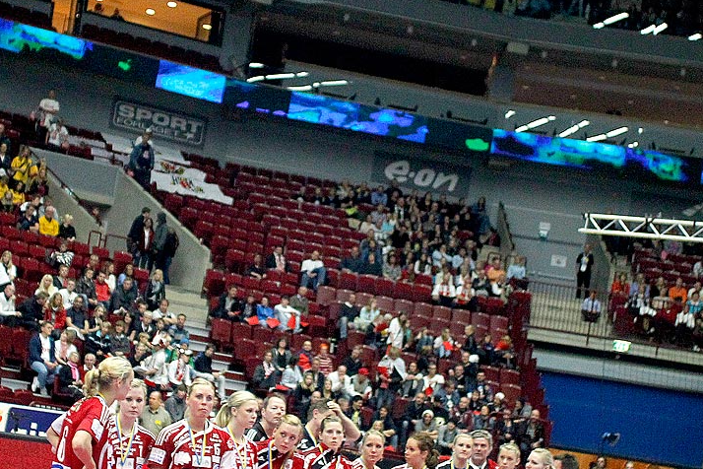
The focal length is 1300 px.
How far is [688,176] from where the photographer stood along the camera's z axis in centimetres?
3298

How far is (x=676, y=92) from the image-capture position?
1448 inches

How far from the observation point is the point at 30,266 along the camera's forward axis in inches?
854

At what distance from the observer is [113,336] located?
20.1 meters

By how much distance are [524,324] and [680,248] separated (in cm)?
587

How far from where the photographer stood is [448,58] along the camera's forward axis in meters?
35.9

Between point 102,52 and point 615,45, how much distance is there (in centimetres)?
1327

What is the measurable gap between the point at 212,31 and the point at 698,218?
13603 millimetres

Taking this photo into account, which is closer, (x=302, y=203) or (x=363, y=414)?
(x=363, y=414)

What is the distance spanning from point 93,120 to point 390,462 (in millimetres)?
14716

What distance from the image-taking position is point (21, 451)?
1416cm

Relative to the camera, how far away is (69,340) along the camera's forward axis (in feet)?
61.3

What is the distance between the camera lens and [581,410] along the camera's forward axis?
1215 inches

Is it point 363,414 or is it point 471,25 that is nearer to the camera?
point 363,414

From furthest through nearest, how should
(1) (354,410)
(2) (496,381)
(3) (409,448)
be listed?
(2) (496,381) > (1) (354,410) > (3) (409,448)

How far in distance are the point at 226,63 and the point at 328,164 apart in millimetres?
3765

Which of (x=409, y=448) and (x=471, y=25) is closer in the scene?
(x=409, y=448)

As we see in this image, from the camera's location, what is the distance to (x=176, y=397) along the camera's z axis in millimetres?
18807

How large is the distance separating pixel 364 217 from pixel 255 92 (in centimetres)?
407

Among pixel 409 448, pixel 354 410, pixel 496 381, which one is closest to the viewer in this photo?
pixel 409 448

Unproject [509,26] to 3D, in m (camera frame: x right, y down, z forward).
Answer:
(4.06, -5.38, 34.01)

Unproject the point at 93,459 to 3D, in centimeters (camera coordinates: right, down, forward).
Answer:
(-148, 129, 740)

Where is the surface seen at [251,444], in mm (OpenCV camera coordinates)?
(-674, 1416, 8755)
